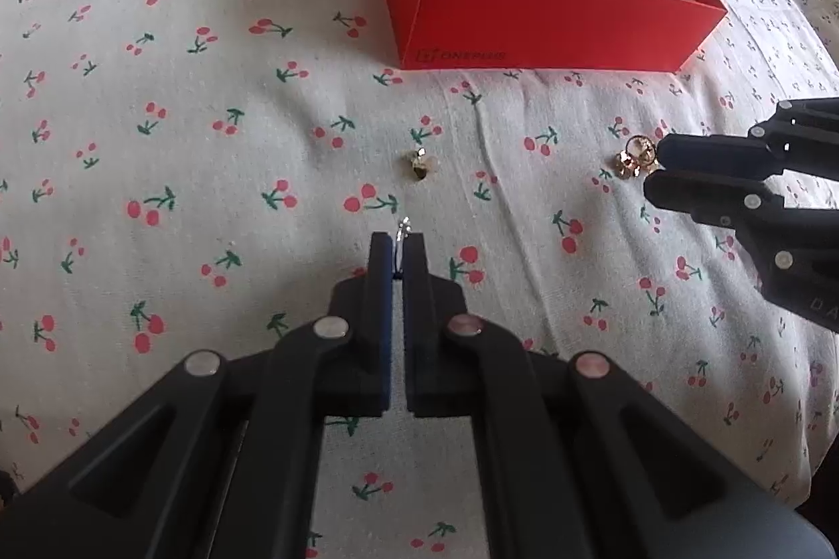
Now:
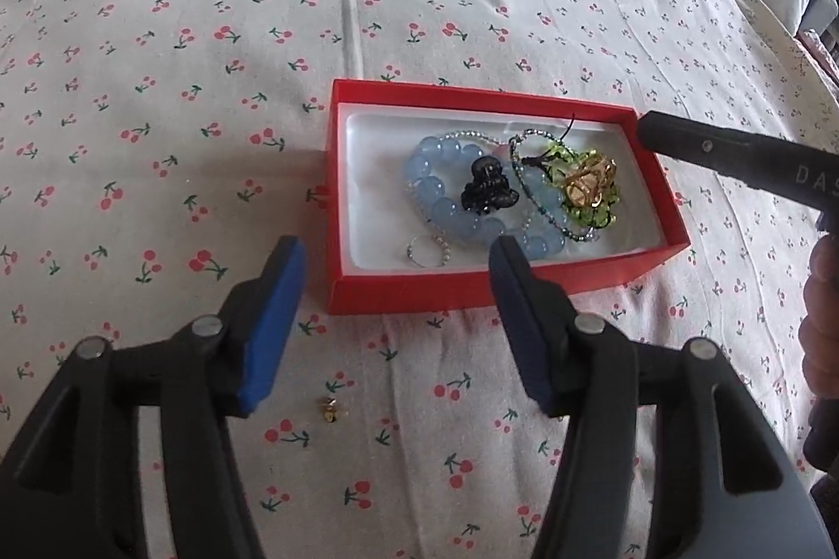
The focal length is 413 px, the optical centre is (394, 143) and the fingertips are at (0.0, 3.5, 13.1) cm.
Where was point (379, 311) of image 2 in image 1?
[457, 54]
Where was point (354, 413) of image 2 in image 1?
[446, 167]
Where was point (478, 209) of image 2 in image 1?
out of view
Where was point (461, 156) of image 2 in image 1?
out of view
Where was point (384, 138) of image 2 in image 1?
out of view
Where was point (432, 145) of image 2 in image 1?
out of view
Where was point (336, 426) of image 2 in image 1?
[428, 184]
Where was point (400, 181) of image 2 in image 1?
out of view
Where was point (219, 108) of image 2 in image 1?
out of view
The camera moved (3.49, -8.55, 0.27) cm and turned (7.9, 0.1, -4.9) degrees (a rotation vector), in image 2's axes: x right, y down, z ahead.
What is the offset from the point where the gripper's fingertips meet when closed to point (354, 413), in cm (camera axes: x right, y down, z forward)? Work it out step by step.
In image 1: (446, 167)
Lens distortion: too large to triangulate
Depth by eye ~ 14.9 cm
Right of the camera ~ -1.7 cm
Down from the camera ~ 11.6 cm
From the fingertips = (right, down, depth) - fingertips = (-1.7, 11.6, 14.9) - (0.0, 3.5, 13.1) = (-1.7, 8.1, 1.8) cm
Is that point where the fingertips would close? no
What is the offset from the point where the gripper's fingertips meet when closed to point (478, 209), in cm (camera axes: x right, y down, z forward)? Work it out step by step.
In image 1: out of view, so can't triangulate
Depth by eye ~ 17.1 cm
Right of the camera = (x - centre x) * depth / focal length = (478 - 394) * 17.1 / 413 = 3.5 cm
Down from the camera = (y - centre y) * depth / focal length = (209 - 143) * 17.1 / 413 = 2.7 cm
From the fingertips = (right, down, depth) - fingertips = (3.5, 2.7, 17.1) - (0.0, 3.5, 13.1) = (3.5, -0.8, 4.0) cm
Is that point where the fingertips would close? no
